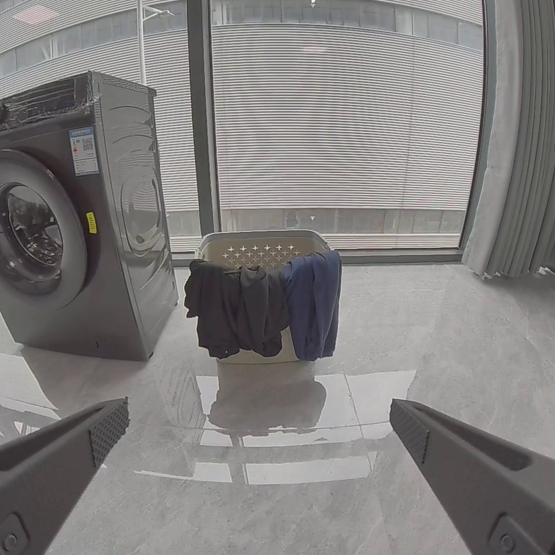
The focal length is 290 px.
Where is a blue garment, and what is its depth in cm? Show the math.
Pixel: (311, 277)
Edges: (288, 310), (338, 302)
Size in the image = sqrt((338 - 288)^2 + (310 - 302)^2) = 51 px
Real size: about 12.6 cm
Depth = focal length * real size / size in the image = 290 * 12.6 / 51 = 71.6 cm
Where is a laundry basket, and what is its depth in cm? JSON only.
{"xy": [267, 248], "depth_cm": 94.8}
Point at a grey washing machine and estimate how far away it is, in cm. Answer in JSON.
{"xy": [55, 163], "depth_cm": 59.0}
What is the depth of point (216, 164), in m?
1.346
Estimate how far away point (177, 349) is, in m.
0.928
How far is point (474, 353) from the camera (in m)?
0.810
